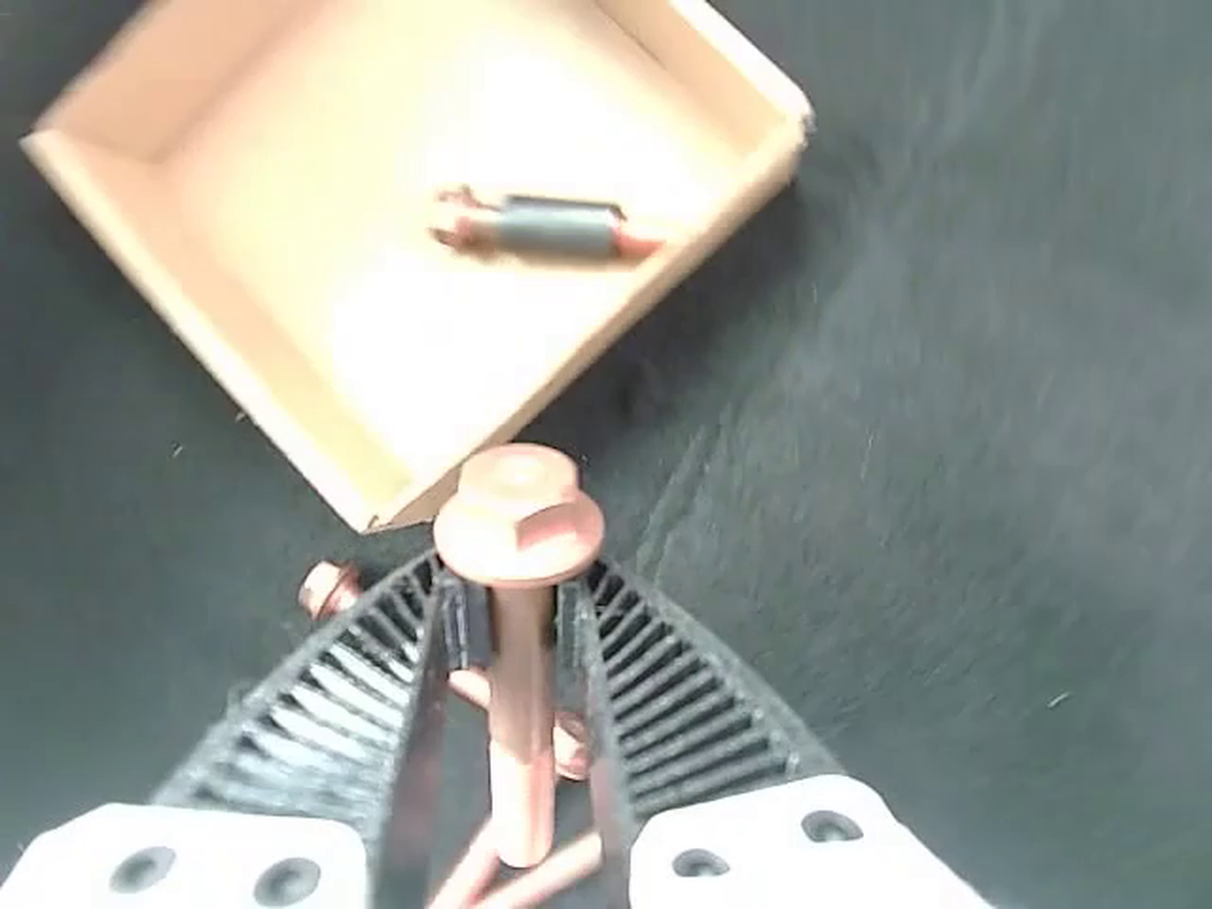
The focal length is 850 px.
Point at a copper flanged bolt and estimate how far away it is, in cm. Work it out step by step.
Position in the image: (330, 588)
Endpoints: (307, 608), (355, 565)
Size in the image = sqrt((355 - 307)^2 + (608 - 565)^2) = 64 px
Real size ≈ 2.0 cm
Depth = focal length * real size / size in the image = 850 * 2.0 / 64 = 26.6 cm
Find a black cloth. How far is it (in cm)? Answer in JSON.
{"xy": [902, 445], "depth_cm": 23.6}
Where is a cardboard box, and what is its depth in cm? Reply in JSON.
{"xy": [254, 152], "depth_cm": 27.6}
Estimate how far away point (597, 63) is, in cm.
26.1
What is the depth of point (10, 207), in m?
0.297
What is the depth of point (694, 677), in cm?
10.2
